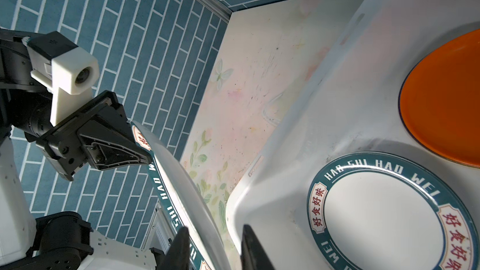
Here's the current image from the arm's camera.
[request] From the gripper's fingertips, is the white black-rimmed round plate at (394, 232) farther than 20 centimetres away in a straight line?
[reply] Yes.
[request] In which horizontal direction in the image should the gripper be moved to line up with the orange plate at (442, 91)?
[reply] Right.
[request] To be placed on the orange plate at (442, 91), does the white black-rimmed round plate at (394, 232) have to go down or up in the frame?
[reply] Up.
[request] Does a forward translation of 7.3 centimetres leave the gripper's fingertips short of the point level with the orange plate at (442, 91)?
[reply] Yes.
